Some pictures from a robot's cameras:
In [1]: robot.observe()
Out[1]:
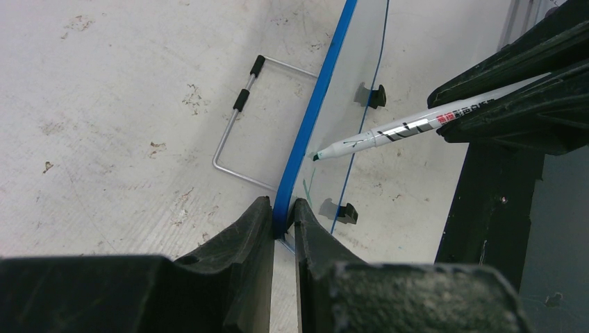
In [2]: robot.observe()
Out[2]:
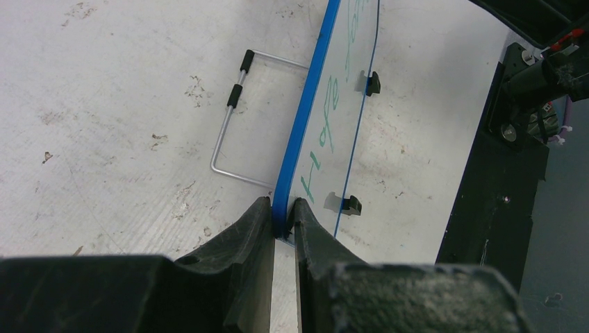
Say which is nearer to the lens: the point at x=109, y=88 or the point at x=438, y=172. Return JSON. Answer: {"value": "point at x=109, y=88"}
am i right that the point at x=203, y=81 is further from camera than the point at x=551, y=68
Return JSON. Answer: {"value": false}
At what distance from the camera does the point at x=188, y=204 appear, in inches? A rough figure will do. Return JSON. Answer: {"value_in": 12}
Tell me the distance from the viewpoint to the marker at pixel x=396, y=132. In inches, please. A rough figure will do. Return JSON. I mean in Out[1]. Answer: {"value_in": 6}
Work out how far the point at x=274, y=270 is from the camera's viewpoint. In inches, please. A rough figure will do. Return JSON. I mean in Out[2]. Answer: {"value_in": 12}
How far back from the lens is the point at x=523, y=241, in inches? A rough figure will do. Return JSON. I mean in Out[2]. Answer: {"value_in": 16}
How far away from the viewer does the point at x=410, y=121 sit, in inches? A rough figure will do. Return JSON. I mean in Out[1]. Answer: {"value_in": 6}
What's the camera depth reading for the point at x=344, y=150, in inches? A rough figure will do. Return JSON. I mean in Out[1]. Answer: {"value_in": 6}
